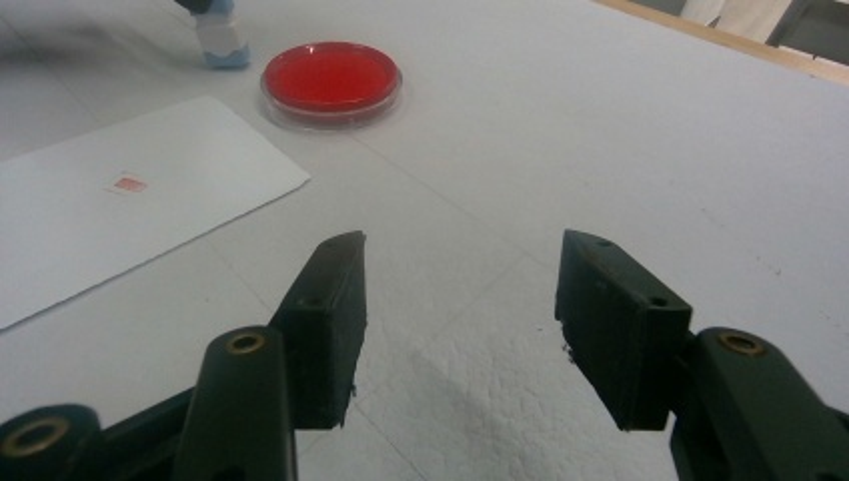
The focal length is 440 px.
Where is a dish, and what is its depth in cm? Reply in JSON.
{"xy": [331, 79], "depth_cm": 24.6}
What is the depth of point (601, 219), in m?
0.199
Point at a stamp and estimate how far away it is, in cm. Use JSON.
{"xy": [221, 39], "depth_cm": 25.8}
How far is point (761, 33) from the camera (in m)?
1.940
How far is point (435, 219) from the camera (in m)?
0.193
